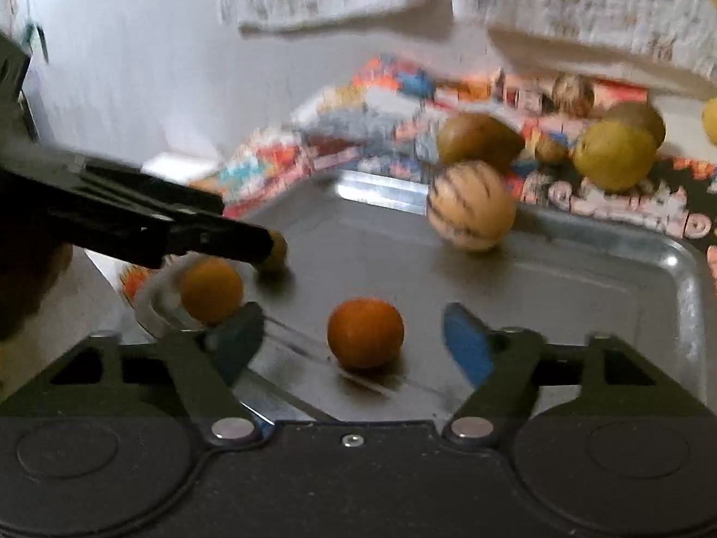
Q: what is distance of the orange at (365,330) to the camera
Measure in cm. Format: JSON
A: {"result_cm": 17}
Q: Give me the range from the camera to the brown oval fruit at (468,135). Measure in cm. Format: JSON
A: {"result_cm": 30}
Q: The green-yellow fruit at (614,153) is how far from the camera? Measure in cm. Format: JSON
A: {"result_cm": 25}
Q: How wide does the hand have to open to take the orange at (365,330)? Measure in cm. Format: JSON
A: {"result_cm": 3}
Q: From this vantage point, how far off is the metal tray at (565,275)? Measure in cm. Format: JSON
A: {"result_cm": 21}
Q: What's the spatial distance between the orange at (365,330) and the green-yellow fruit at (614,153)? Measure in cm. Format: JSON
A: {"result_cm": 22}
